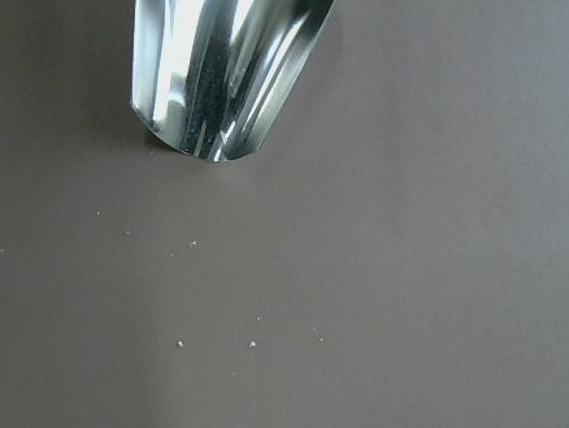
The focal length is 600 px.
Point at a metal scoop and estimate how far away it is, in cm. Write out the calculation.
Position in the image: (231, 11)
Endpoints: (133, 43), (309, 51)
Apparent size = √((309 - 133)² + (51 - 43)²) = 176 px
Real size ≈ 8.5 cm
Distance = focal length · real size / apparent size = 600 · 8.5 / 176 = 29.0 cm
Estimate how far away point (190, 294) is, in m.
0.326
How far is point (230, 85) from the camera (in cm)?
30.7
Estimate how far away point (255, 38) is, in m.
0.300
